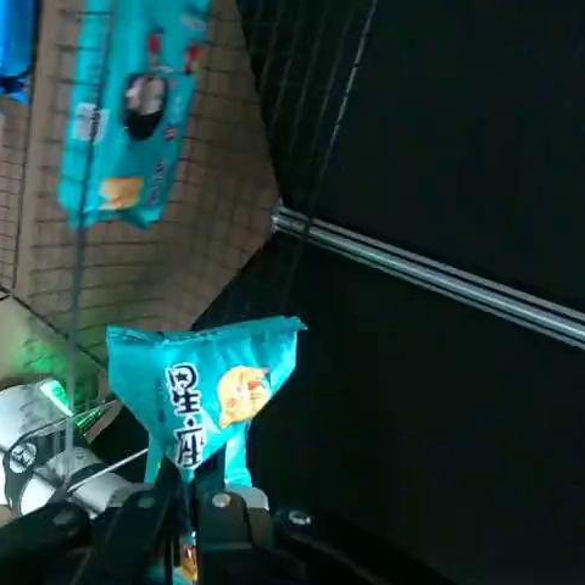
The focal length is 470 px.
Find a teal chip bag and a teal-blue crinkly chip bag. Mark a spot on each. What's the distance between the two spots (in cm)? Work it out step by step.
Teal chip bag: pixel (195, 389), depth ≈ 12.4 cm
Teal-blue crinkly chip bag: pixel (139, 55), depth ≈ 18.8 cm
Offset in the image plane ≈ 12.4 cm
Depth offset = 18.8 − 12.4 = 6.4 cm
Straight-line distance = √(offset in the image plane² + depth offset²) = √(12.4² + 6.4²) = 14.0 cm
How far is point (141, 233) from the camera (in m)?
0.76
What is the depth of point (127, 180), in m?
0.21
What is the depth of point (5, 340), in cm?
64.3
